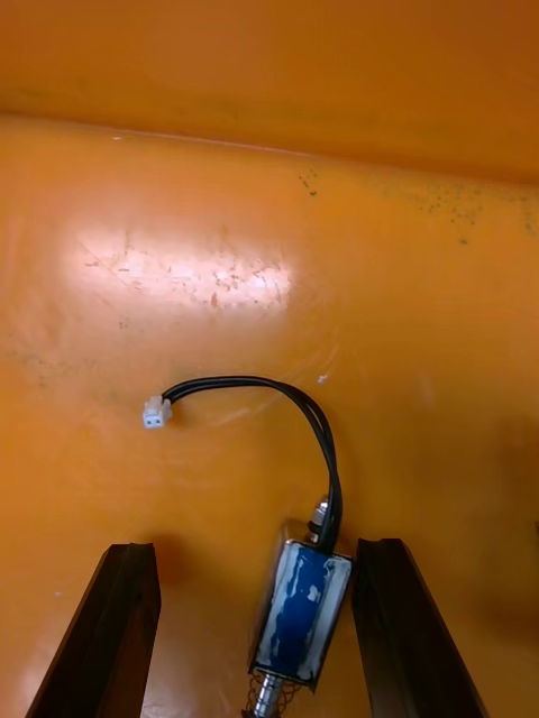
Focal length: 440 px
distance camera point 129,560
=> 9.3 centimetres
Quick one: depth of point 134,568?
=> 9.1 centimetres
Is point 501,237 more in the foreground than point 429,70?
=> No
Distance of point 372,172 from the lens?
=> 10.8 centimetres
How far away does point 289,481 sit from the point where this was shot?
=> 10.7 centimetres
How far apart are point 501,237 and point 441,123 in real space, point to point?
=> 3.1 centimetres
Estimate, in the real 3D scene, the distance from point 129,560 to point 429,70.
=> 11.3 centimetres
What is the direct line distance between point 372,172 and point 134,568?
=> 10.5 centimetres
